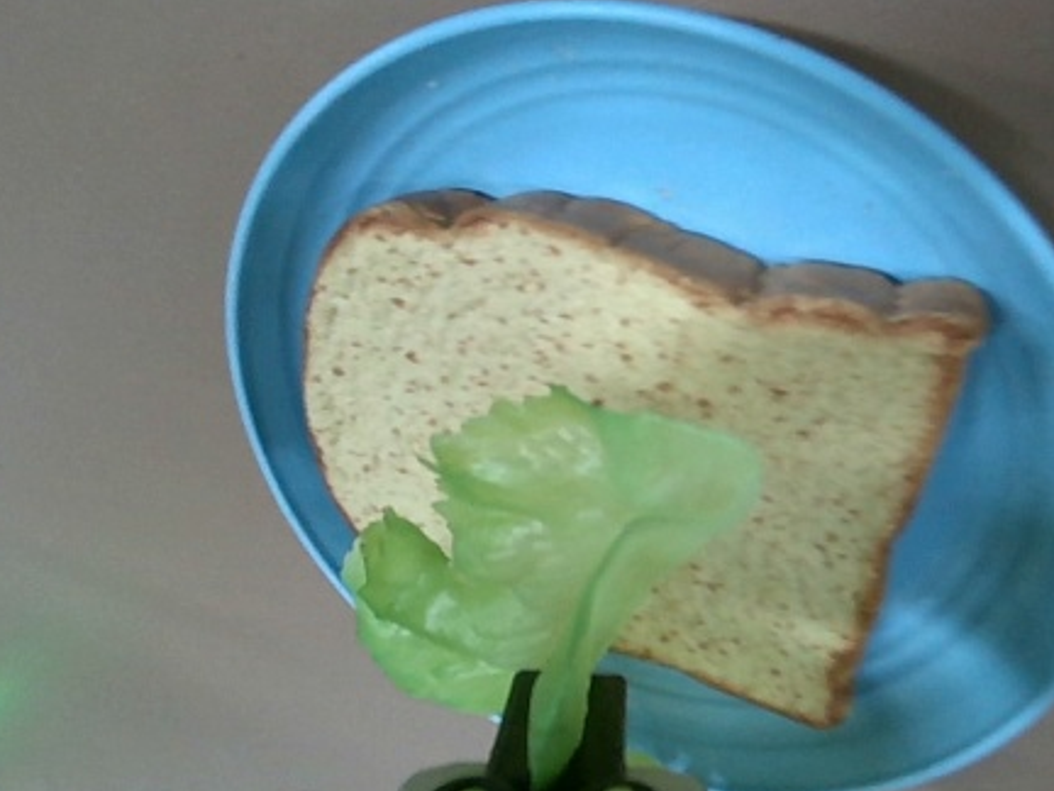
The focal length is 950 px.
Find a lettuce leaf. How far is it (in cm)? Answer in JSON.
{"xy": [577, 501], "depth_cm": 13.8}
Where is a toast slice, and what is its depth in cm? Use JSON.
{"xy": [459, 301], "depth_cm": 19.1}
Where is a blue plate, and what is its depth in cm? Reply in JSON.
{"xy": [703, 118], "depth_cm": 16.8}
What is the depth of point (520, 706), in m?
0.143
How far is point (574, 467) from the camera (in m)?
0.138
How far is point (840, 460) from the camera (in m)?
0.188
